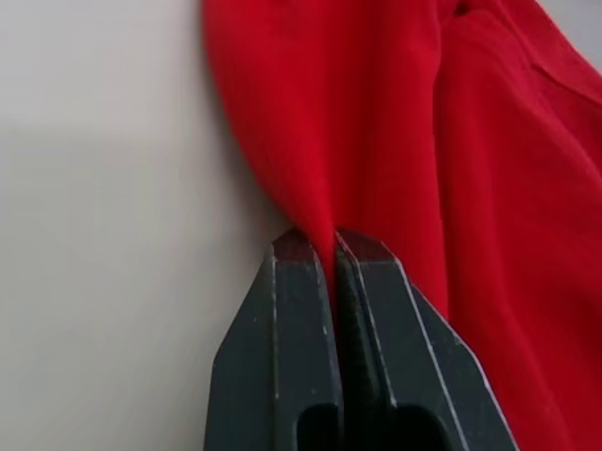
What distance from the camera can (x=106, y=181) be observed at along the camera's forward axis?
0.10 metres

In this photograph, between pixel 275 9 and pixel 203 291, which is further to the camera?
pixel 275 9

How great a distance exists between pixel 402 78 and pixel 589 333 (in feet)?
0.22

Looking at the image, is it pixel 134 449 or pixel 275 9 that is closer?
pixel 134 449

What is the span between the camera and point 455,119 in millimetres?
134

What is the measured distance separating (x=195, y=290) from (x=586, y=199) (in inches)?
3.90

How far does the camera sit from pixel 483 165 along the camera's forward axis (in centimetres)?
12.8

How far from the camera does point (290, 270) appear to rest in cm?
7.4

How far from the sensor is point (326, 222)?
90 mm

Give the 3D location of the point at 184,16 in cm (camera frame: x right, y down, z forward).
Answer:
(-3.2, -5.8, 13.9)

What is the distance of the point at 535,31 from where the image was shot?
186 millimetres

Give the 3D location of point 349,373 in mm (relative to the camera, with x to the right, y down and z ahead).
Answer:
(6, 19, 68)

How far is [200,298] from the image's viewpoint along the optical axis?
9.4 centimetres

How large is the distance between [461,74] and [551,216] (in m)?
0.05

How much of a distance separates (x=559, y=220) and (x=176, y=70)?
9.8 cm

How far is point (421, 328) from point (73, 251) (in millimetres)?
62

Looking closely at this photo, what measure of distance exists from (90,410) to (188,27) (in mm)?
100

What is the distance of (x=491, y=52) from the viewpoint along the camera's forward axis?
0.15 meters

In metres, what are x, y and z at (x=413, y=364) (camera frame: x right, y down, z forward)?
(0.013, 0.016, 0.063)

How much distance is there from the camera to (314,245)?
0.09 m
